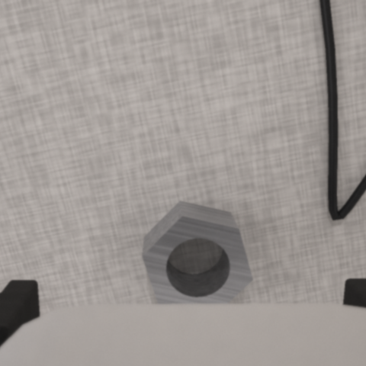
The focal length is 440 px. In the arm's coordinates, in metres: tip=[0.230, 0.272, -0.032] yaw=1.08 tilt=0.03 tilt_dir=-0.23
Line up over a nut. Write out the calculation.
Nut: pixel (206, 282)
Where the gripper would land: (185, 256)
Offset right in the image: about 0.008 m
Offset up in the image: about -0.008 m
Image right, in the arm's axes = (cos(yaw), sin(yaw)) = (cos(1.08), sin(1.08)) = (0.471, 0.882)
Image up, in the arm's axes = (-sin(yaw), cos(yaw)) = (-0.882, 0.471)
Move = offset right * image right + offset up * image up = 0.008 * (0.471, 0.882) + (-0.008) * (-0.882, 0.471) = (0.011, 0.003) m
Goal = tip + move = (0.230, 0.272) + (0.011, 0.003) = (0.241, 0.275) m
Distance to move = sqrt(0.011^2 + 0.003^2) = 0.011 m
Lined up before moving (within 0.02 m)? 0.011 < 0.02, so yes
